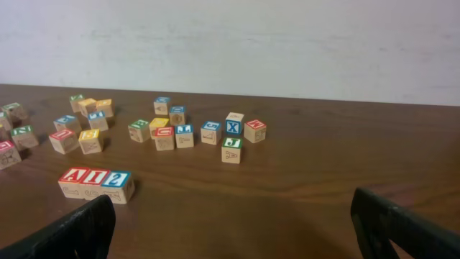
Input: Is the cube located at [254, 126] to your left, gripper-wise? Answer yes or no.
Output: No.
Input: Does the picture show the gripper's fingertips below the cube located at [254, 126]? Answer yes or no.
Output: Yes.
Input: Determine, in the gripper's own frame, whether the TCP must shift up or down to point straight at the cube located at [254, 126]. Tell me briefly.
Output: Move the gripper down.
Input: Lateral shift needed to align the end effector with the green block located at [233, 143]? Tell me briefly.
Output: 8 mm to the right, more or less.
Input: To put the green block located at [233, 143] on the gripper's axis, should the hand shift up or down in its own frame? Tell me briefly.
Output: It's down in the gripper's frame.
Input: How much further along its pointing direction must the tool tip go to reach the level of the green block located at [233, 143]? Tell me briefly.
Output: Approx. 262 mm.
